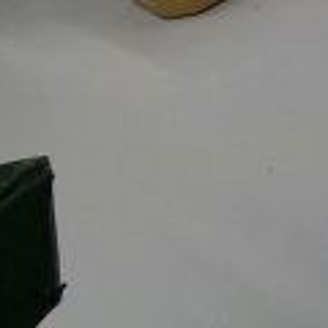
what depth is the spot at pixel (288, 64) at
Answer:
28.3 centimeters
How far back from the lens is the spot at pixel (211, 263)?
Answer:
21.4 centimeters
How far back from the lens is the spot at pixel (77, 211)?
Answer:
25.4 centimeters
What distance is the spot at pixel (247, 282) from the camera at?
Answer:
20.3 centimeters
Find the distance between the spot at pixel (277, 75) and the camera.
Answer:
27.9 centimeters
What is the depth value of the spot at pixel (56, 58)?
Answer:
34.7 centimeters
